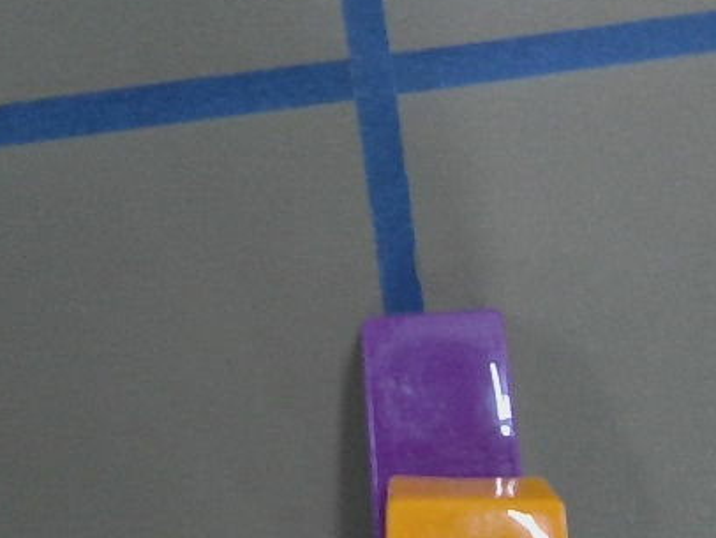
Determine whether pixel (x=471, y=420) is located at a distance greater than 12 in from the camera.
no
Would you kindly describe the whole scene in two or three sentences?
Blue strips of tape cross on a plain grey surface. Below the crossing lies a glossy purple block, with a shiny orange block-like object overlapping it at the bottom edge of the photo.
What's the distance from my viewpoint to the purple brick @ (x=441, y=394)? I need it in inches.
Somewhere near 6.9 in.
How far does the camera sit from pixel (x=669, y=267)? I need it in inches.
It's about 7.7 in away.
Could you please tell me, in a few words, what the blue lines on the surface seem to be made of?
Adhesive tape, like masking tape
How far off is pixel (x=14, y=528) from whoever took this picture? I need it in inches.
7.9 in.
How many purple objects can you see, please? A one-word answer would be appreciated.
One
